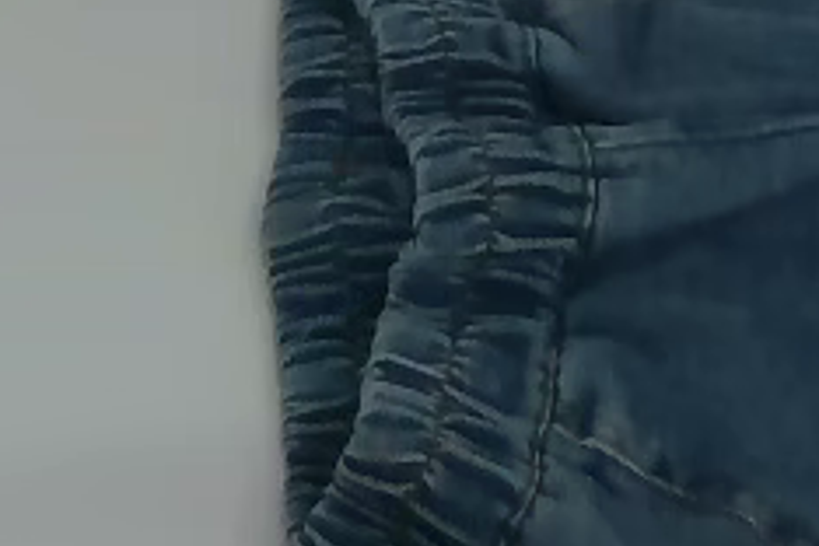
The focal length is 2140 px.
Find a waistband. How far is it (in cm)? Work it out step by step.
Position in the image: (428, 288)
Edge pixels: (267, 229), (589, 229)
Span in the image = 589 - 267 = 322 px
True span ≈ 7.8 cm
Depth = focal length × true span / span in the image = 2140 × 7.8 / 322 = 51.8 cm
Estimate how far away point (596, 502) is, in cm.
47.8
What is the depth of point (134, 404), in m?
0.509
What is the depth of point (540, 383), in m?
0.491
